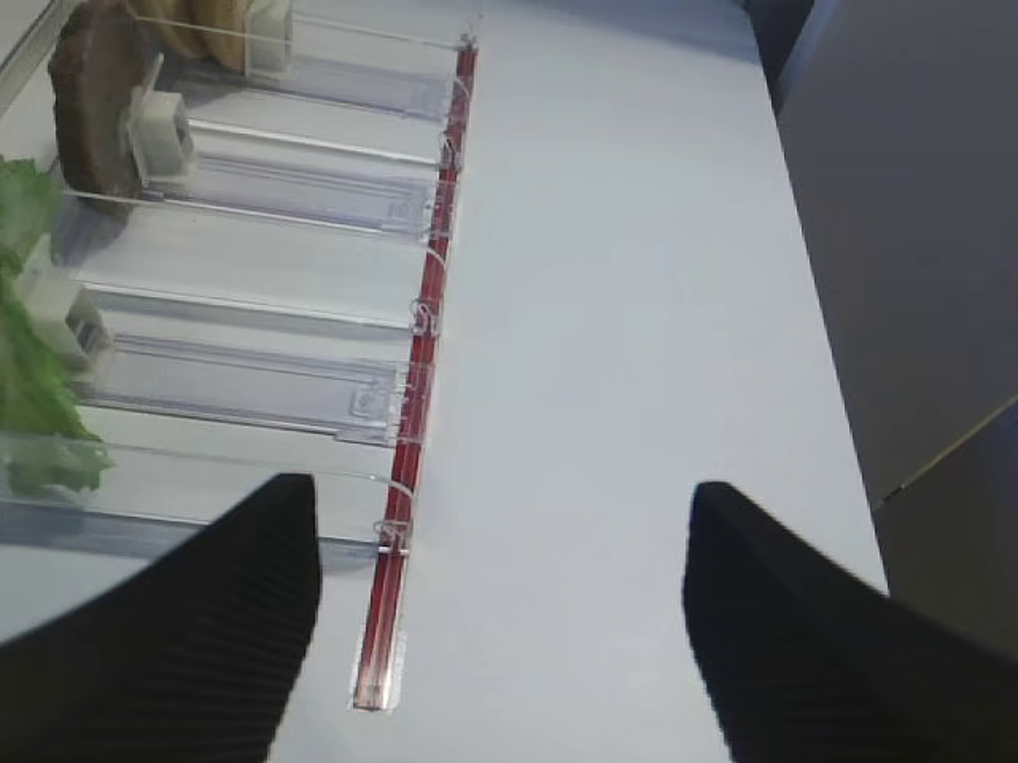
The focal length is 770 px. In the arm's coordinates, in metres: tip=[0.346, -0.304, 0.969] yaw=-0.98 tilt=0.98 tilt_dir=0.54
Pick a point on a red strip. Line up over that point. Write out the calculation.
Red strip: at (376, 666)
Going straight down, the gripper lands at: (471, 720)
Offset right in the picture ≈ -0.034 m
Offset up in the picture ≈ 0.016 m
Picture right, in the arm's axes = (cos(yaw), sin(yaw)) = (cos(-0.98), sin(-0.98)) = (0.557, -0.830)
Picture up, in the arm's axes = (-sin(yaw), cos(yaw)) = (0.830, 0.557)
Move = offset right × picture right + offset up × picture up = -0.034 × (0.557, -0.830) + 0.016 × (0.830, 0.557) = (-0.006, 0.037) m
New position = tip + move = (0.346, -0.304) + (-0.006, 0.037) = (0.340, -0.267) m
Length of the move = √((-0.006)² + 0.037²) = 0.037 m
Already lined up (within 0.02 m)? 0.037 ≥ 0.02, so no
